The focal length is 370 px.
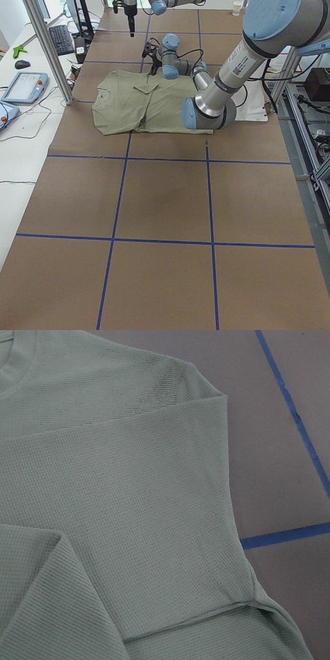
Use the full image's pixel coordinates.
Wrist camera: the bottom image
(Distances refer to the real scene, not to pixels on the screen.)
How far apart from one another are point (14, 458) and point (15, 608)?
11.1cm

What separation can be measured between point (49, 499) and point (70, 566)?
5.4 cm

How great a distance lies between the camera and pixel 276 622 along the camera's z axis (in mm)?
282

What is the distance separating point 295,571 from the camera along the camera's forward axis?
0.318m

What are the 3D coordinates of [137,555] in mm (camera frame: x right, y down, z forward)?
(-21, 45, 277)

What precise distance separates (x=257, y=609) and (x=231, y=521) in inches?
2.85

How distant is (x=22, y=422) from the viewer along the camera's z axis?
0.989 ft

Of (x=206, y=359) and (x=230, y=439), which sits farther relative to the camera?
(x=206, y=359)

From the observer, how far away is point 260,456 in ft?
1.196

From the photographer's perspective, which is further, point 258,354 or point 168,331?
point 258,354

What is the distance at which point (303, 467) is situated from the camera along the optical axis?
37.7 centimetres

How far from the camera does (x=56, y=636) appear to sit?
9.22 inches

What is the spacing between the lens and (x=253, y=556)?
312mm

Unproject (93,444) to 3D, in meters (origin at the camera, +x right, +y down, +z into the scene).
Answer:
(-0.059, -0.042, 0.309)

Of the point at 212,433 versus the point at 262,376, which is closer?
the point at 212,433

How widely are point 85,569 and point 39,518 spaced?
49mm

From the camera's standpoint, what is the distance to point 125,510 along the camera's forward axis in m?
0.292
